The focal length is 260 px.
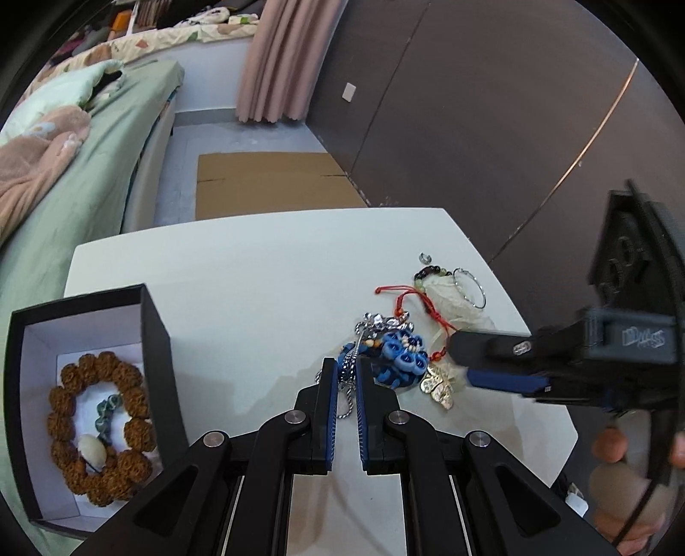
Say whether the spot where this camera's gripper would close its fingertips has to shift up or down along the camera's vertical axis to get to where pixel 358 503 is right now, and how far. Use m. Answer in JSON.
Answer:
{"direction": "down", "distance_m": 0.088}

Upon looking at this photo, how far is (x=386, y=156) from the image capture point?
884mm

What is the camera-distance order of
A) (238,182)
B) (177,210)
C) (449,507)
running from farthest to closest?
(238,182) → (177,210) → (449,507)

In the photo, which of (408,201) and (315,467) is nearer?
(315,467)

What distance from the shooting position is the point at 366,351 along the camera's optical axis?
17.0 centimetres

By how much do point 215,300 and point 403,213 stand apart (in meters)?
0.229

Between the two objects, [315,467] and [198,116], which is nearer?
[315,467]

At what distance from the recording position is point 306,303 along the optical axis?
0.190 m

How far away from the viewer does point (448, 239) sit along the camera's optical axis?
295 mm

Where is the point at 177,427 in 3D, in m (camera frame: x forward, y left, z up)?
(0.102, 0.084, -0.066)

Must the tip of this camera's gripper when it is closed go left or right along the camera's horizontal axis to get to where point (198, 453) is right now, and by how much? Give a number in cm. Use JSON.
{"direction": "left", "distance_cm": 4.1}

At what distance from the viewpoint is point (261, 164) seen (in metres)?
1.017

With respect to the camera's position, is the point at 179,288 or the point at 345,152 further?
the point at 345,152

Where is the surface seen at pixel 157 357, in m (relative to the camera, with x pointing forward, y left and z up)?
(0.101, 0.090, -0.029)

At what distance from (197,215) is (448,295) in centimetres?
83.4

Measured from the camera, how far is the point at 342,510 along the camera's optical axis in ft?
0.386

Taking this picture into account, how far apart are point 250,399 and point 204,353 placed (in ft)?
0.135

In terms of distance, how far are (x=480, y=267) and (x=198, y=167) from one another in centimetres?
112.3

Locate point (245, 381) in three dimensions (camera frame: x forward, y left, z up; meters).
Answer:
(0.146, 0.060, -0.051)

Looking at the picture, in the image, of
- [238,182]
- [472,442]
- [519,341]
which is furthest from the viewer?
[238,182]

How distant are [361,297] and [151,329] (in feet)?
0.501

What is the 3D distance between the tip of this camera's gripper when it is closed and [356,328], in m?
0.062

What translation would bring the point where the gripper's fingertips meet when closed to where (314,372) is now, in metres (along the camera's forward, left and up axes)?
(0.033, 0.019, -0.013)

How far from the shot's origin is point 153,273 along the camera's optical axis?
15.9 cm

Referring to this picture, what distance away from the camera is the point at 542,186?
1.448 feet

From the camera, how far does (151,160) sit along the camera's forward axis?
50.7 cm

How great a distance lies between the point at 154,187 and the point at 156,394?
790mm
